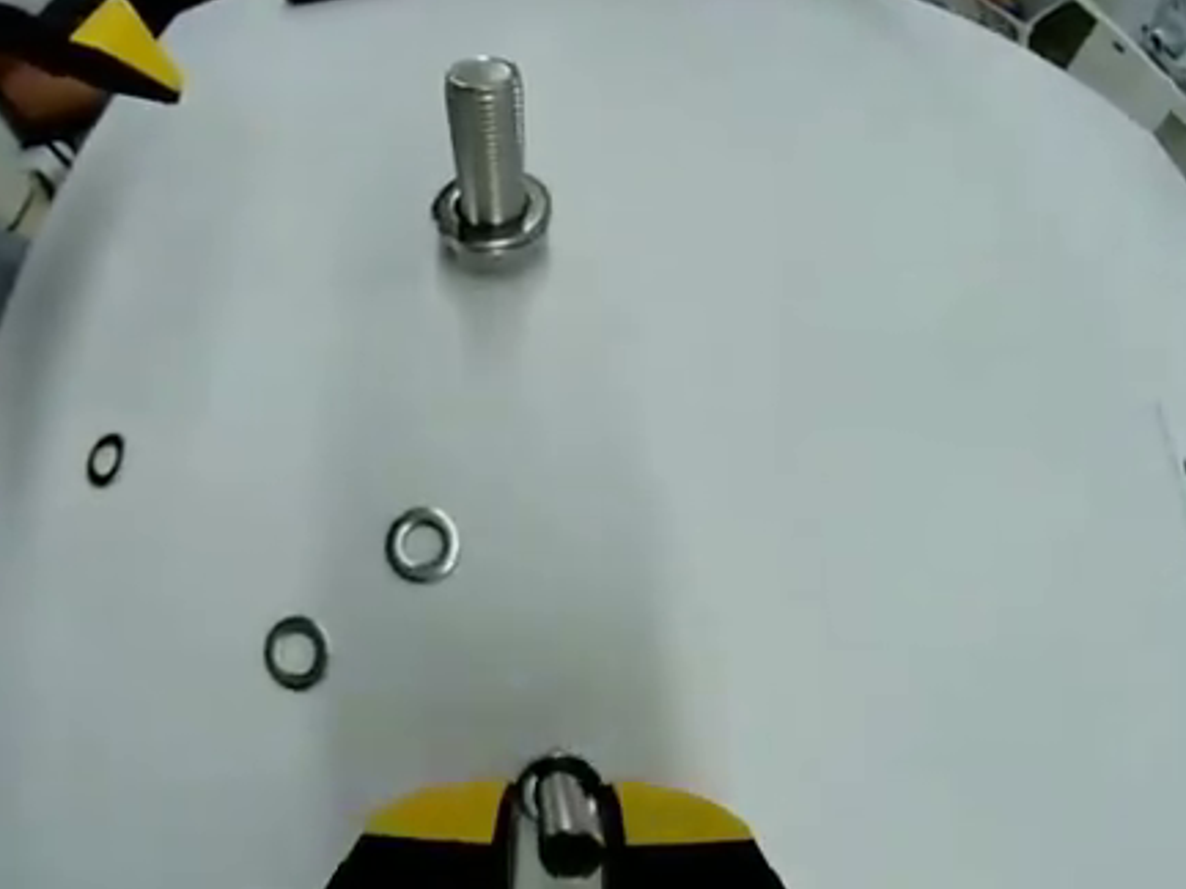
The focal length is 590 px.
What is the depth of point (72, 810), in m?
0.13
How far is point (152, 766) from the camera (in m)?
0.13
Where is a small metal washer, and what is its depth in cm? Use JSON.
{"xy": [418, 519], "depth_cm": 14.8}
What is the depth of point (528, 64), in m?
0.20
